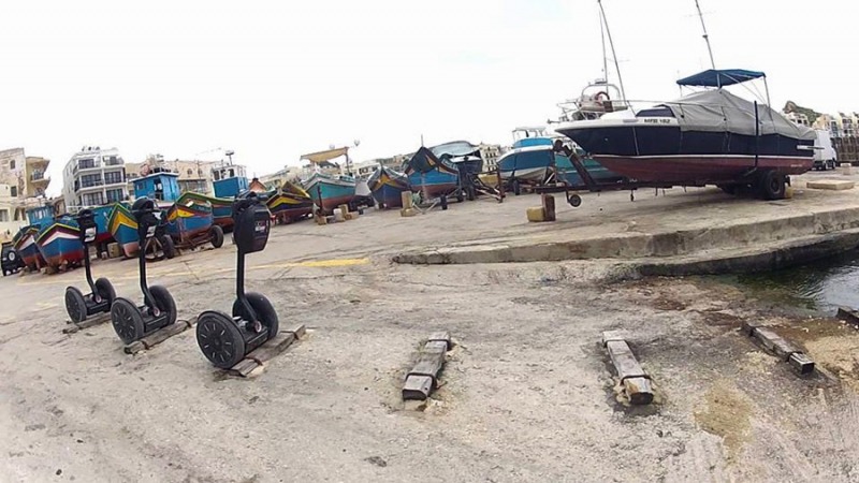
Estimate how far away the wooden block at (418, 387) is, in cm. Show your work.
Opposite edges: (402, 387), (433, 387)
Real size ≈ 17.4 cm
Size in the image = 433 - 402 = 31 px
Focal length ≈ 500 px
Distance from the camera = focal length × real size / size in the image = 500 × 17.4 / 31 = 280.6 cm
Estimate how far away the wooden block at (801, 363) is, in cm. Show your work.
Opposite edges: (791, 353), (811, 372)
Real size ≈ 15.3 cm
Size in the image = √((811 - 791)² + (372 - 353)²) = 28 px
Distance from the camera = focal length × real size / size in the image = 500 × 15.3 / 28 = 273.2 cm
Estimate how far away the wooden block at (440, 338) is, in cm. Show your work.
Opposite edges: (428, 336), (452, 346)
Real size ≈ 18.8 cm
Size in the image = √((452 - 428)² + (346 - 336)²) = 26 px
Distance from the camera = focal length × real size / size in the image = 500 × 18.8 / 26 = 361.5 cm
